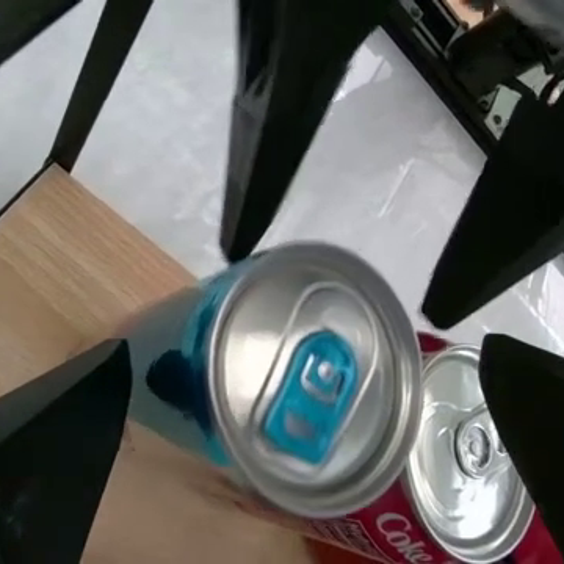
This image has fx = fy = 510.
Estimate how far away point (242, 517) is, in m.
0.221
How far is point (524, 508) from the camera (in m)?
0.136
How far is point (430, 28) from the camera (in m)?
0.440
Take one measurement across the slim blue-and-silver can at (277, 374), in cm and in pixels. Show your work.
Real size ~ 5.1 cm
Opposite edges: (223, 465), (350, 254)
Size in the image = sqrt((350 - 223)**2 + (465 - 254)**2) = 246 px
